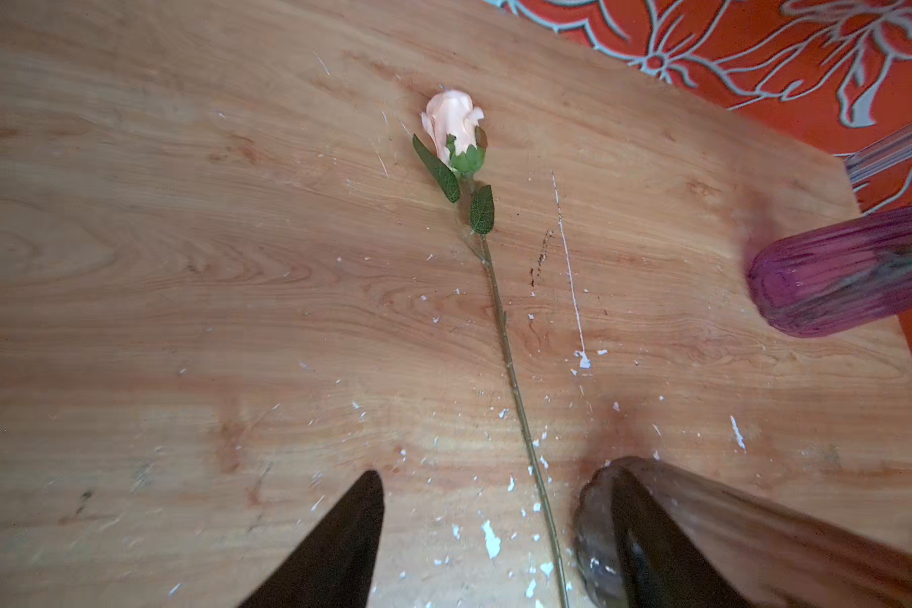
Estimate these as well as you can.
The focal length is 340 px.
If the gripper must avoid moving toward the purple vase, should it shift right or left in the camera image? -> left
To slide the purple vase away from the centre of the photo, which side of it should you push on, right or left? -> left
